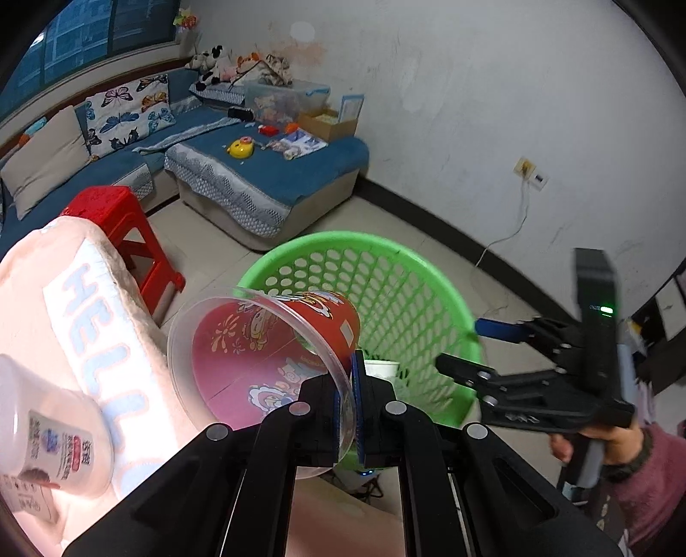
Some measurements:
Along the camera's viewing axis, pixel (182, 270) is 97.0 cm out.
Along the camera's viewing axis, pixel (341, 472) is 34.3 cm out.
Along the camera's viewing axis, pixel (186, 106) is 126.0 cm out.
